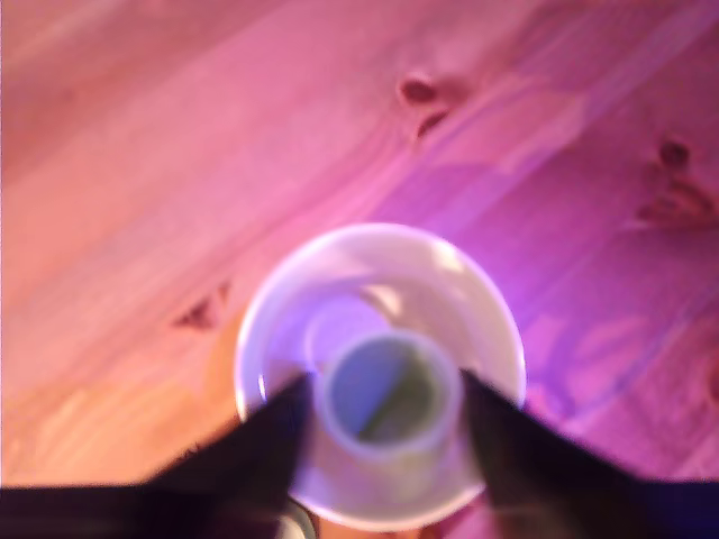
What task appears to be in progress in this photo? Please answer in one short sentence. A small cup-like container is apparently being placed into, or lifted out of, a larger white round vessel.
Give me the range from the camera to point x=562, y=238. (Unit: mm) 234
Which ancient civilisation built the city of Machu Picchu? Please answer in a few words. The Inca civilisation
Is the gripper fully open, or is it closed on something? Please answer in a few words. Closed on something
Depth-wise, which is further back, point x=424, y=130 or the cup near x=493, y=302? point x=424, y=130
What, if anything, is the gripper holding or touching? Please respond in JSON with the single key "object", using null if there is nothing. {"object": "small pale round cup-like container"}
If you stretched a string from point x=444, y=76 straight to the cup near x=493, y=302, how long would it be? (Unit: mm) 143
